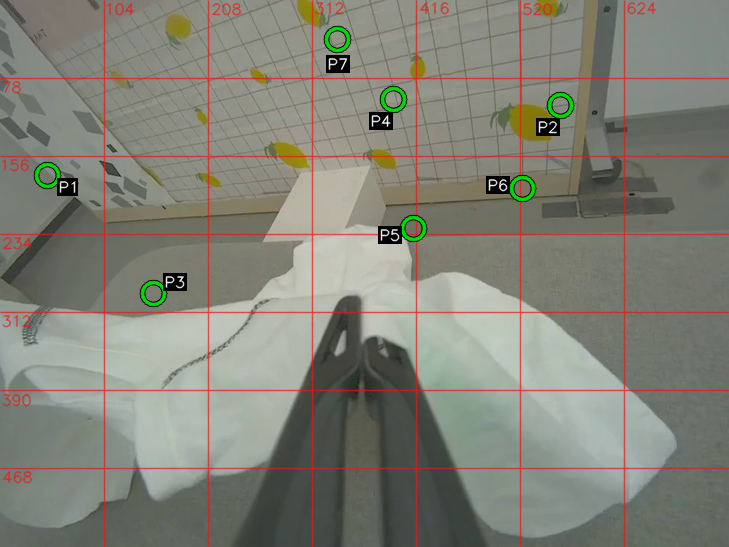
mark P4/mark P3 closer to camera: mark P3
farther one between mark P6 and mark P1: mark P1
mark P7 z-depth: 28.9 inches
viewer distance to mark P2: 28.6 inches
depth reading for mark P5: 38.4 inches
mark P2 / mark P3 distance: 31.5 inches
